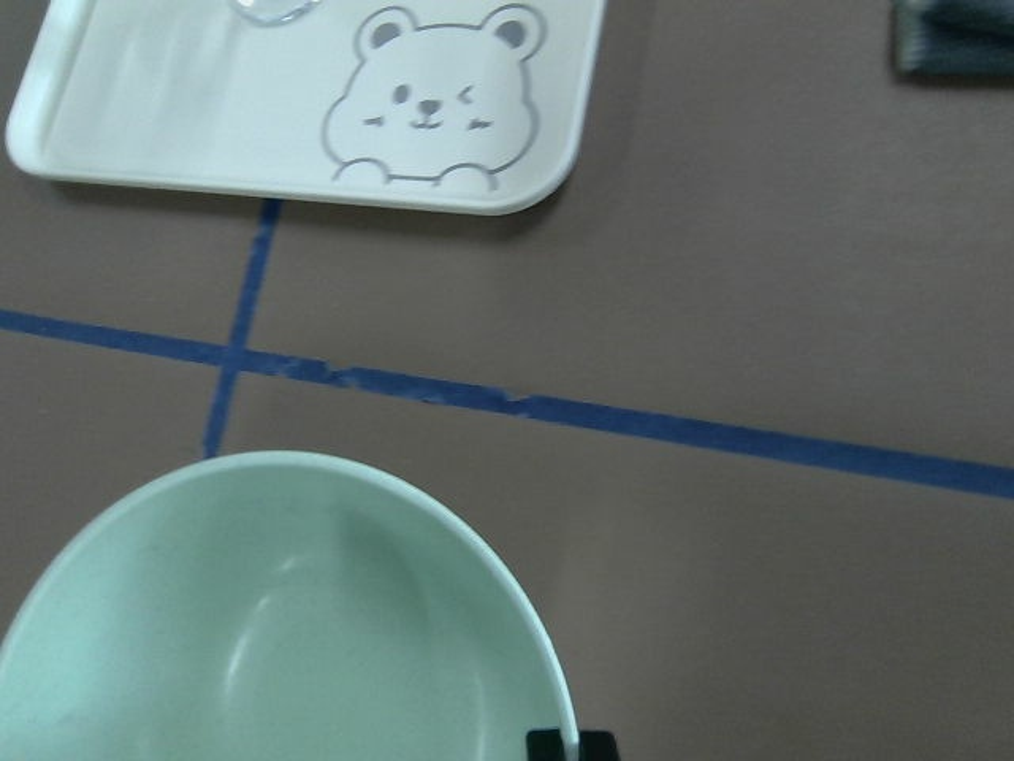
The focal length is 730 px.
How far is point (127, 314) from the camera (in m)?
0.35
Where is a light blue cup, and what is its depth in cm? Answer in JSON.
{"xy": [270, 606], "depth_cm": 20.6}
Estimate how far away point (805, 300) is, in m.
0.26
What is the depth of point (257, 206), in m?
0.34
